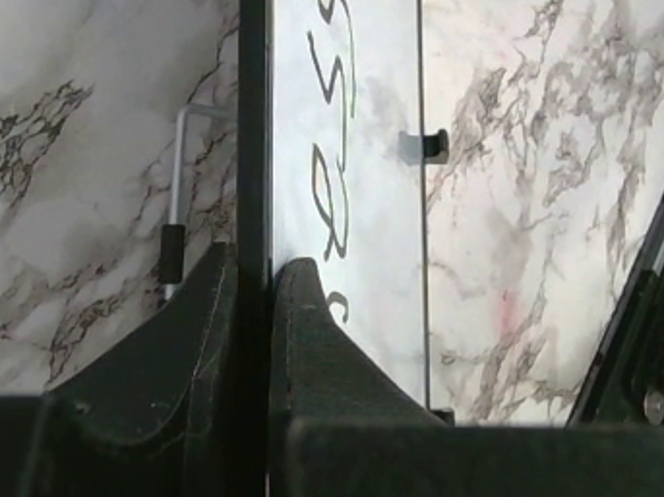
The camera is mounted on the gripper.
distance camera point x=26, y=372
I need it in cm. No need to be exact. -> I'd estimate 29 centimeters.
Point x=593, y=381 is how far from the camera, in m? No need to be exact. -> Approximately 0.57 meters.
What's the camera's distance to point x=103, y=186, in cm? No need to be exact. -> Roughly 32 centimeters from the viewpoint.
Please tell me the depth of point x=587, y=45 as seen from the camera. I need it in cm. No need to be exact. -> 60 centimeters.
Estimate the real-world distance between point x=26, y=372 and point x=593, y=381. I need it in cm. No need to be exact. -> Roughly 42 centimeters in a straight line.
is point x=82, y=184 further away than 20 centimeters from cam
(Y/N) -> Y.
